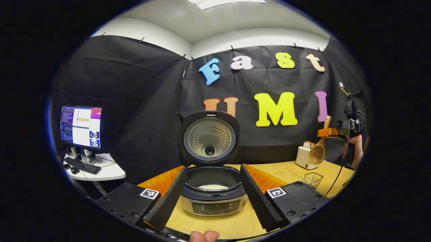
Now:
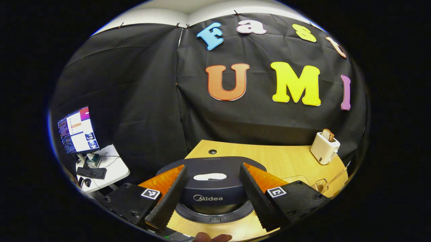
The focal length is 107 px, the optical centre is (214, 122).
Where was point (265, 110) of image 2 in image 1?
[251, 134]
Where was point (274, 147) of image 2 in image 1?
[262, 165]
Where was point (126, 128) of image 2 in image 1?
[127, 140]
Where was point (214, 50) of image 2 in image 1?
[211, 85]
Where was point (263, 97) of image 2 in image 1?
[249, 124]
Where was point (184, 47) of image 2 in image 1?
[187, 79]
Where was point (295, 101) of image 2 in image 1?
[275, 124]
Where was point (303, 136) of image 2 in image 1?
[286, 152]
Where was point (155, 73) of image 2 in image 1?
[161, 99]
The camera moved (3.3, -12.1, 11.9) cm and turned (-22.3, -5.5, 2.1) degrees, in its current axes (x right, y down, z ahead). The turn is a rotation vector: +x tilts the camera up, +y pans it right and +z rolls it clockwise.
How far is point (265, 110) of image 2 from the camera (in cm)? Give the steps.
Same point in image 1: (251, 134)
Lens distortion: too large to triangulate
Depth by eye ≈ 59.5 cm
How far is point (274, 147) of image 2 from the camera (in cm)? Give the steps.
Same point in image 1: (262, 165)
Lens distortion: too large to triangulate
Depth by eye ≈ 62.4 cm
